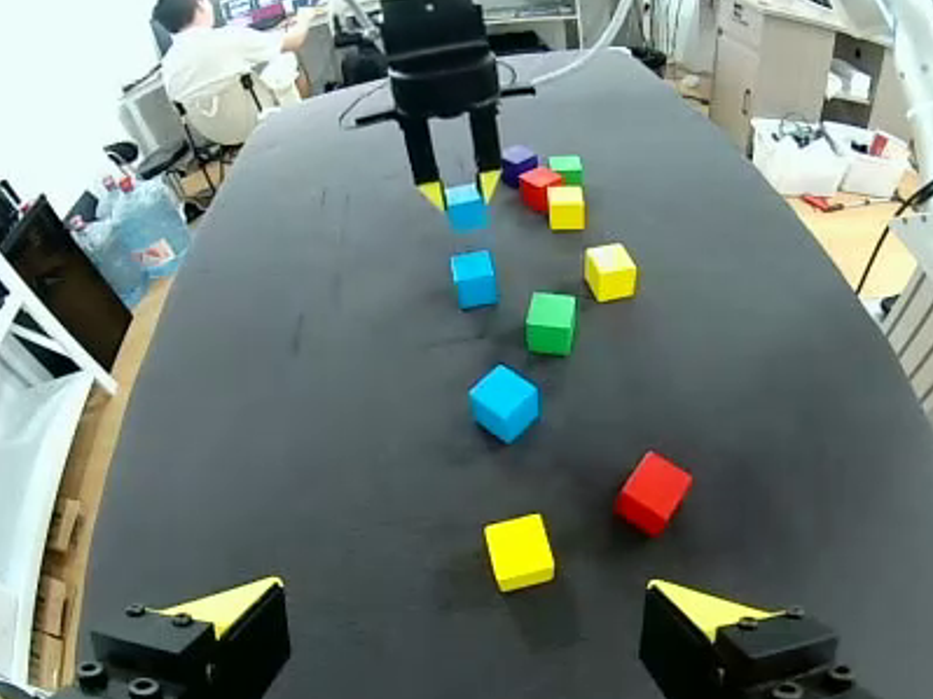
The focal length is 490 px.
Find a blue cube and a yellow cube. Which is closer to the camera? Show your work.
Blue cube: at (503, 398), depth: about 29.4 cm
Yellow cube: at (520, 550), depth: about 24.3 cm
Compare the depths: 24.3 < 29.4
Closer: yellow cube
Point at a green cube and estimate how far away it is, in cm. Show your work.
Pixel: (550, 314)
Edges: (548, 354), (552, 293)
Size in pixels = sqrt((552 - 548)^2 + (354 - 293)^2) = 61 px
True size: about 4.2 cm
Distance from the camera = focal length * true size / size in pixels = 490 * 4.2 / 61 = 33.7 cm
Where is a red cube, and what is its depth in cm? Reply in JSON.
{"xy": [655, 489], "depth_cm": 24.8}
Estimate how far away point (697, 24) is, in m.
1.684
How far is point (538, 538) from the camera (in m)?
0.245
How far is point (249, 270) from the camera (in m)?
0.466
